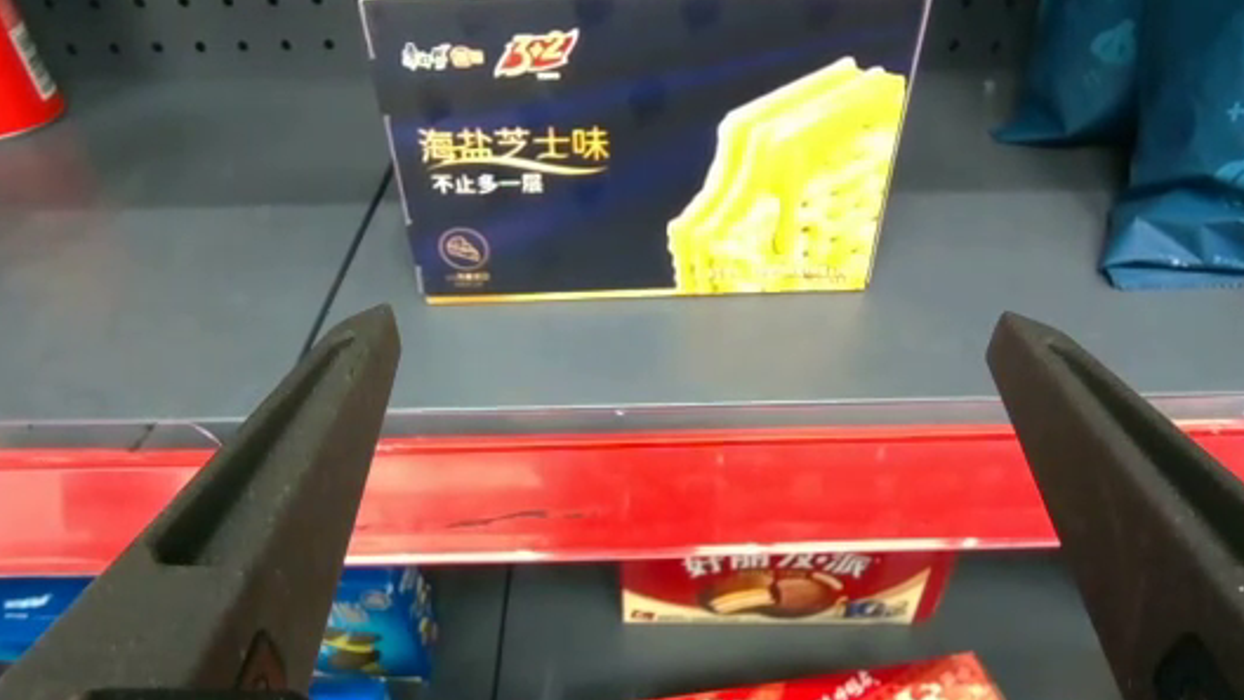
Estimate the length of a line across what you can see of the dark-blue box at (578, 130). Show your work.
Real size ≈ 20.5 cm
Edge pixels: (386, 136), (902, 120)
Apparent size = √((902 - 386)² + (136 - 120)²) = 516 px
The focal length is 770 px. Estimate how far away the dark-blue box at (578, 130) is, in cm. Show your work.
Distance = focal length × real size / apparent size = 770 × 20.5 / 516 = 30.6 cm
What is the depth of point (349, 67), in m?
0.549
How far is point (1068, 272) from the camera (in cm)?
35.2
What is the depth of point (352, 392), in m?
0.108
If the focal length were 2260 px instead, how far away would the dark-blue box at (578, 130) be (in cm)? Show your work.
Distance = focal length × real size / apparent size = 2260 × 20.5 / 516 = 89.8 cm
